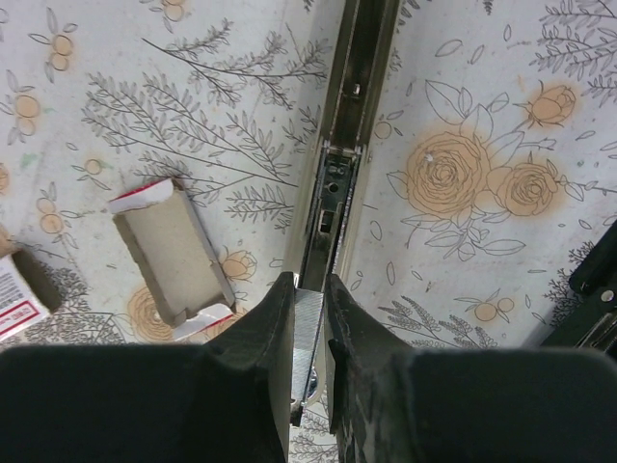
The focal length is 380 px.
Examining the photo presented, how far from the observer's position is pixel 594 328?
6.84 inches

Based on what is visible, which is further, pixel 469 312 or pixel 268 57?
pixel 469 312

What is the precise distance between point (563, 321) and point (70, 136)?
267 millimetres

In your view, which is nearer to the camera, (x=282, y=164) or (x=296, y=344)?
(x=296, y=344)

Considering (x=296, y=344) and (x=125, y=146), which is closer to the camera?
(x=296, y=344)

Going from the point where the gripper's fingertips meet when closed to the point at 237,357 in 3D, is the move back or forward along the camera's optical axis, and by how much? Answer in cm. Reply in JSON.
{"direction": "back", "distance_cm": 8.1}

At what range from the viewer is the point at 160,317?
0.705 feet

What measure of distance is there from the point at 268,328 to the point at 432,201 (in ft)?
0.420

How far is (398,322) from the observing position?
0.206m

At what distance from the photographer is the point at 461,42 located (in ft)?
0.557

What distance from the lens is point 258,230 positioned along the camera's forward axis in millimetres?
198

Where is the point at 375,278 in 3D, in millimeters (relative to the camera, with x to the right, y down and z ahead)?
(34, 22, 200)

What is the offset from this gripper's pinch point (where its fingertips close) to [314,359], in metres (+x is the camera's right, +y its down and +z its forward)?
(0.002, 0.039, 0.025)

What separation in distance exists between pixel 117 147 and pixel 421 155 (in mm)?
153

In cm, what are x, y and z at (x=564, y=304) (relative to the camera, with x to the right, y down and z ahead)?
(13.3, 3.6, 19.7)

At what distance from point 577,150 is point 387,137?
0.091 metres

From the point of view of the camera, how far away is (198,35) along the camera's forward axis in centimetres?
17.6

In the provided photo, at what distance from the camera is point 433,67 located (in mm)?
173

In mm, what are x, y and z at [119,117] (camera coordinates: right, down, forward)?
(-97, -60, 188)

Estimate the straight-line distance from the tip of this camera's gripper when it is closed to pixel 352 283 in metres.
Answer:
0.057

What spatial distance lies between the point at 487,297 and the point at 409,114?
10.4 cm

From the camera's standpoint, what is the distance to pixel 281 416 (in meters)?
0.085

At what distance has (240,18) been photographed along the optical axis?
17.3 centimetres

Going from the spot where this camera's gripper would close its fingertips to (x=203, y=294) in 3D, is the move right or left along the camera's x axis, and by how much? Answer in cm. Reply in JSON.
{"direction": "left", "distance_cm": 5.9}

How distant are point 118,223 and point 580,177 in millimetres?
232
